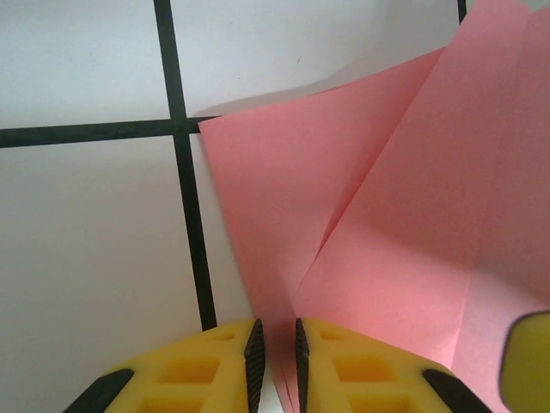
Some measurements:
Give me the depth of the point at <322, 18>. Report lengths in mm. 97
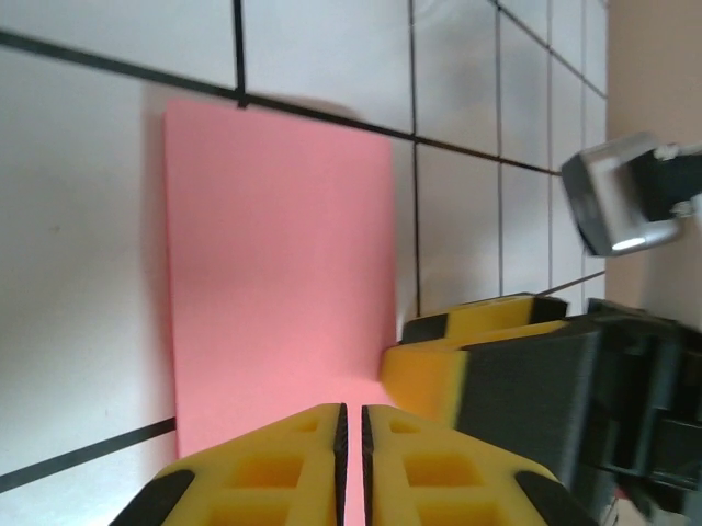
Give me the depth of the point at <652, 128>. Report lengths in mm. 530
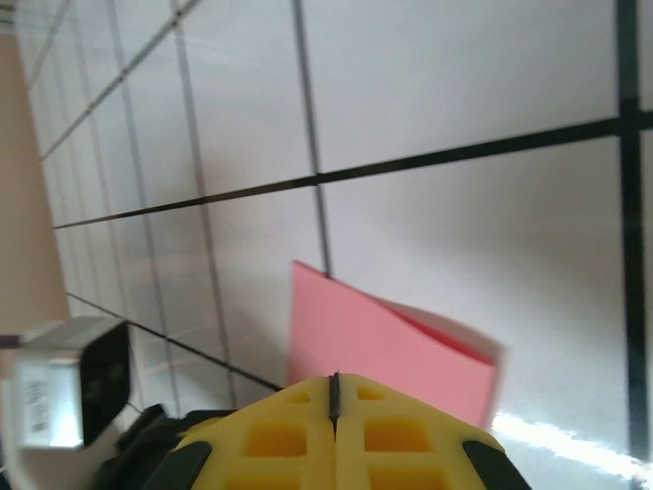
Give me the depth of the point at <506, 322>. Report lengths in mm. 111
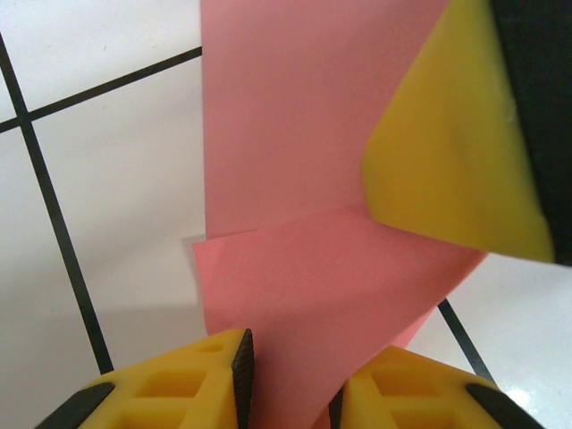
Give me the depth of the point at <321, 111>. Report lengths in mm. 123
